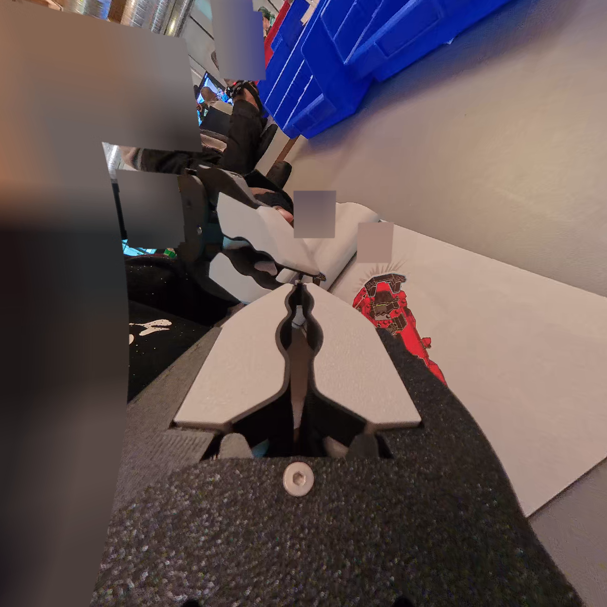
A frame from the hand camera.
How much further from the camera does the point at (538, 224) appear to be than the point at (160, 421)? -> 2.5 in
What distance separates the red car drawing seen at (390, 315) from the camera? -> 7.0 in
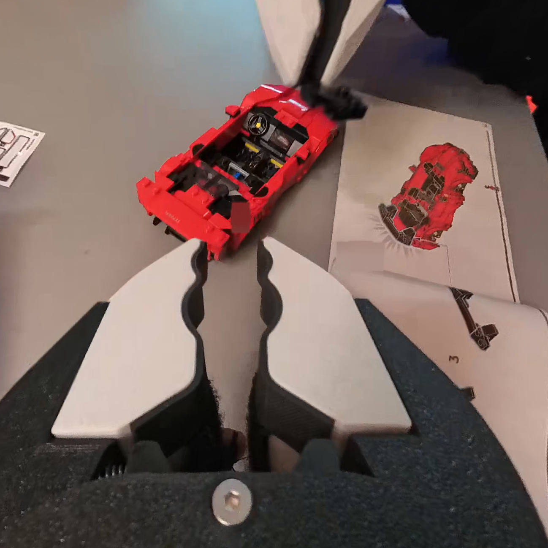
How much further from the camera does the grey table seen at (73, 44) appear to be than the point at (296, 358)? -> 7.6 in
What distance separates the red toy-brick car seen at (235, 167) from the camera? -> 9.0 in
